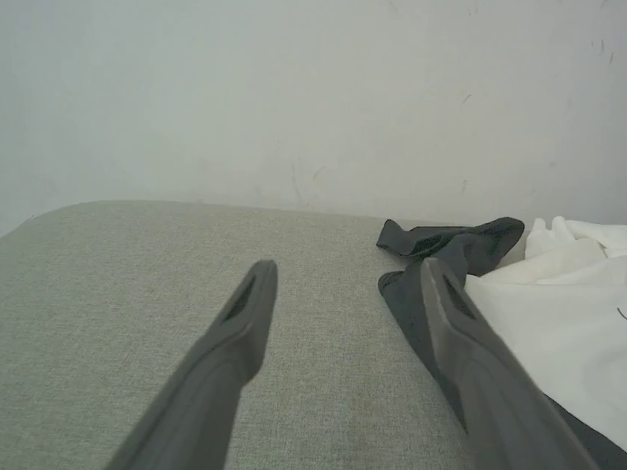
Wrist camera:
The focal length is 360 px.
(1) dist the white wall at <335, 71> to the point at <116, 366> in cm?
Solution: about 42.8 cm
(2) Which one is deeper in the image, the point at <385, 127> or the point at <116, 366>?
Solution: the point at <385, 127>
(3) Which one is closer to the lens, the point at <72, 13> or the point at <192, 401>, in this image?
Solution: the point at <192, 401>
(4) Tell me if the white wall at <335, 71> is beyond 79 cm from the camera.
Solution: no
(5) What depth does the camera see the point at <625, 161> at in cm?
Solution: about 49.6 cm
